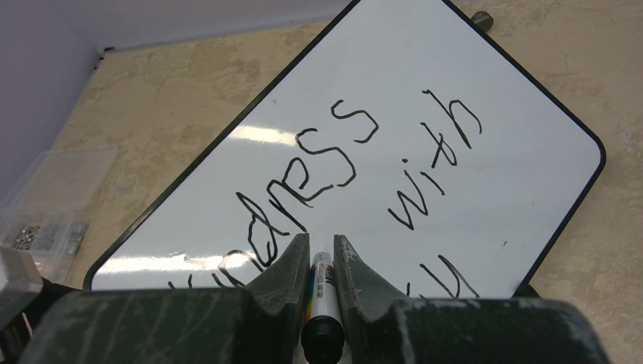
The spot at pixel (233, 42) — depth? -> Around 64.4 cm
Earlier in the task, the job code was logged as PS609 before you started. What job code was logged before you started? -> The job code logged was PS609.
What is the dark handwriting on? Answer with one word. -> Whiteboard
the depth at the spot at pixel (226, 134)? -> Around 28.3 cm
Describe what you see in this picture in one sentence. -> Your two dark gripper fingers hold a marker with a black end over a black-edged whiteboard covered in dark handwriting, with a clear plastic container of small items off to the left.
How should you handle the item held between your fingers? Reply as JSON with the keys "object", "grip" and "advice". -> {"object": "marker", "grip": "firm but gentle", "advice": "Keep it from slipping or rotating, and press its tip only lightly when writing."}
